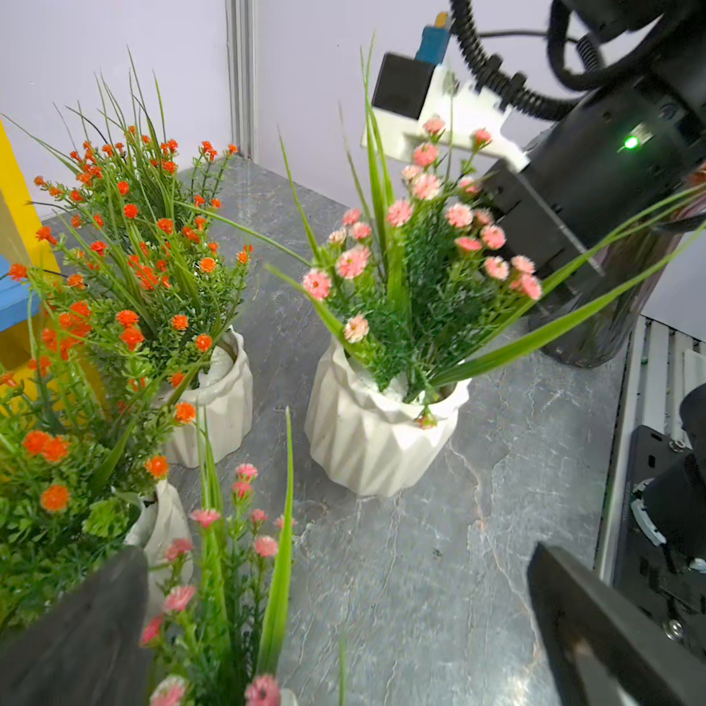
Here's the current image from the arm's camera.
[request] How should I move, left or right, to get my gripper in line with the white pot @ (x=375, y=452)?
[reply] Right.
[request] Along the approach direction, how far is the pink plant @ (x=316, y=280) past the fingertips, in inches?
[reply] 3.4 in from the fingertips.
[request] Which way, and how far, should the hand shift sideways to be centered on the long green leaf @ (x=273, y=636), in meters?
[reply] About 0.019 m to the left, I think.
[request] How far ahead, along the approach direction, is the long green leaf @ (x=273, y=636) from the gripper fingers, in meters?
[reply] Approx. 0.016 m.
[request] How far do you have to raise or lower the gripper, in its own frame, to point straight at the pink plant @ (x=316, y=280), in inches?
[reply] Go 1.6 in up.
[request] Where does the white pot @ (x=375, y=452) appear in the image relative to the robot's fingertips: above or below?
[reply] The white pot @ (x=375, y=452) appears above the robot's fingertips in the image.
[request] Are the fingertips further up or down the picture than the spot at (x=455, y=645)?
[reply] The fingertips are further up in the picture.
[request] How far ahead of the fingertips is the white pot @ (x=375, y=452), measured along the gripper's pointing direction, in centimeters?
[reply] 11.5 cm more.
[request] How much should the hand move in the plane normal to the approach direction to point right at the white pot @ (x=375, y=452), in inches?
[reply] You'd move 1.0 in to the right and 2.5 in down.
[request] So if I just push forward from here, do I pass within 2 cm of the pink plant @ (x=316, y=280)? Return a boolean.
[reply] False
